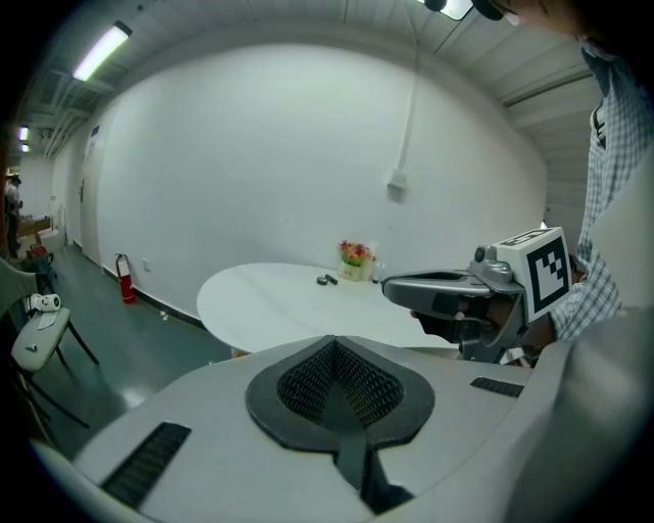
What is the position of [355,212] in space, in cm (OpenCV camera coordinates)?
(13.4, -24.6, 78.5)

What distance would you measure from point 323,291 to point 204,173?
38.06 inches

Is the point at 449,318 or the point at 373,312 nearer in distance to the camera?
the point at 449,318

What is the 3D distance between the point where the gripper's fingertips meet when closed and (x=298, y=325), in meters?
0.320

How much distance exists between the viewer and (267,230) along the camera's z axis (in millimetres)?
799

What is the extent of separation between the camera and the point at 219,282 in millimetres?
463

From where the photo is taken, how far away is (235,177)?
716mm

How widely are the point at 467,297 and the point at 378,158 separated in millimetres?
839

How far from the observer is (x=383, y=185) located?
0.748 metres

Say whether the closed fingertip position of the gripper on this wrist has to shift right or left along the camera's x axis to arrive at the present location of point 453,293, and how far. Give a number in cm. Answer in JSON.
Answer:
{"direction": "right", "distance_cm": 9.9}

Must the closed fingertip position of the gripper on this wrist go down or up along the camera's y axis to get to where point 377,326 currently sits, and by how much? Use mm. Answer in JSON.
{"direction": "down", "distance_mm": 163}

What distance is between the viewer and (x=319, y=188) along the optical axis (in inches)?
29.51

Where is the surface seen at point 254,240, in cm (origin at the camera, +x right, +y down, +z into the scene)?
(-41.9, -10.7, 81.3)

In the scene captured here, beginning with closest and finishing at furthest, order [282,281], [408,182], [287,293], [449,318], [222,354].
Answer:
[449,318] → [287,293] → [282,281] → [408,182] → [222,354]

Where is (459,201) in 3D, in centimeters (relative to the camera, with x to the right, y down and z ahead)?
(81.4, -36.4, 76.7)

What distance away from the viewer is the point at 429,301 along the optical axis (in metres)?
0.125

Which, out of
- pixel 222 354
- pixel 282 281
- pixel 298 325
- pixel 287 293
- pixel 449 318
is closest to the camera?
pixel 449 318

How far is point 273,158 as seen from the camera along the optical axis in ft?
2.293

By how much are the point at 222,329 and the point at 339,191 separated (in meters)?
0.751

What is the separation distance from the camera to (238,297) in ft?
1.397

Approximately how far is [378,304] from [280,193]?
28.28 inches

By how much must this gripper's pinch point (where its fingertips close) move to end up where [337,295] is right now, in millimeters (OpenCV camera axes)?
(24, 90, 492)

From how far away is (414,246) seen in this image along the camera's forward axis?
0.837m

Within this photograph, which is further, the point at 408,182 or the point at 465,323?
the point at 408,182

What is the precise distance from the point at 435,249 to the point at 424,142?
0.646 metres

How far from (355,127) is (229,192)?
771mm
